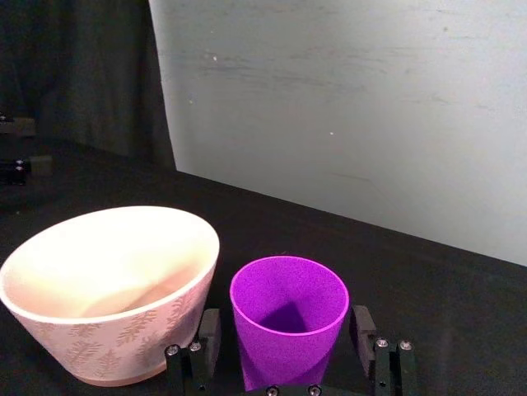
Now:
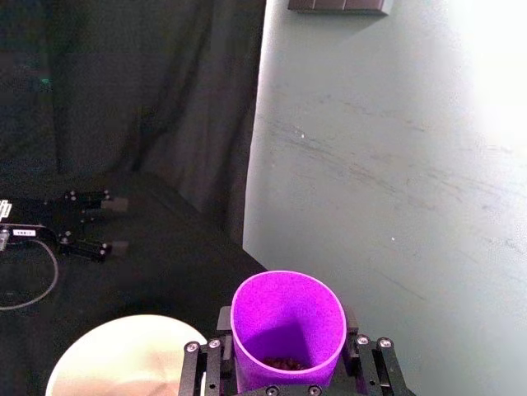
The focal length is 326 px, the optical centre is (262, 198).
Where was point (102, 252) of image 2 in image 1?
[19, 168]
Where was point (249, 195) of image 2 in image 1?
[174, 144]
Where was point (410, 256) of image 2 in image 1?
[351, 144]
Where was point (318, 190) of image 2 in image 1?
[245, 111]
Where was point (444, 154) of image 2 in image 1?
[360, 30]
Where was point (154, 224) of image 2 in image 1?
[75, 175]
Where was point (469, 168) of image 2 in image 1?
[386, 37]
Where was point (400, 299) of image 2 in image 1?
[351, 190]
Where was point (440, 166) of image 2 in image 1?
[359, 44]
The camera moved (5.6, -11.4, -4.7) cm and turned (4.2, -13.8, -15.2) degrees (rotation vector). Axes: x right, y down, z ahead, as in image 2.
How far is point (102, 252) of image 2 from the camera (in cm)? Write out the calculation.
Same point in image 1: (19, 168)
Lens distortion: small
Corrected for the turn = (19, 168) rotated by (-4.2, 13.8, 15.2) degrees = (136, 149)
Shift in y = 149 - 252 = -103 px
Pixels from centre = 149 - 198 = -49 px
Depth = (focal length * move down - pixels from centre * move ahead) / shift = (326 * (-11.4) - (-49) * (-4.7)) / (-103) = (-3716.4 - 230.3) / (-103) = -3946.7 / (-103) = 38.3 cm
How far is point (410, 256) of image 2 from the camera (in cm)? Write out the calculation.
Same point in image 1: (351, 144)
Lens distortion: small
Corrected for the turn = (351, 144) rotated by (-4.2, 13.8, 15.2) degrees = (451, 202)
Shift in y = 202 - 256 = -54 px
Pixels from centre = 202 - 198 = 4 px
Depth = (focal length * move down - pixels from centre * move ahead) / shift = (326 * (-11.4) - 4 * (-4.7)) / (-54) = (-3716.4 - (-18.8)) / (-54) = -3697.6 / (-54) = 68.5 cm
